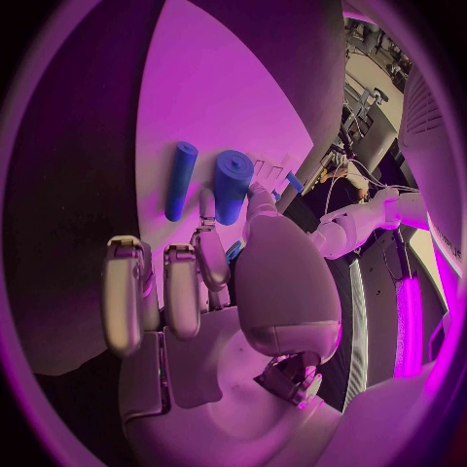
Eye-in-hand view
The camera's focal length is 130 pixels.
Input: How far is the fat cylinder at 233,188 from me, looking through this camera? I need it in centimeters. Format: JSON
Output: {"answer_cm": 11.1}
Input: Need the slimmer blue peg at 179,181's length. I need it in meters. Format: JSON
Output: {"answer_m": 0.048}
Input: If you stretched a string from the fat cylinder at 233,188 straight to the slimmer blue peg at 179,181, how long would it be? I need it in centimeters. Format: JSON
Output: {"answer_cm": 4.8}
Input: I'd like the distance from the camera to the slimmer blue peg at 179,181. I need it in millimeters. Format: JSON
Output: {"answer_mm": 79}
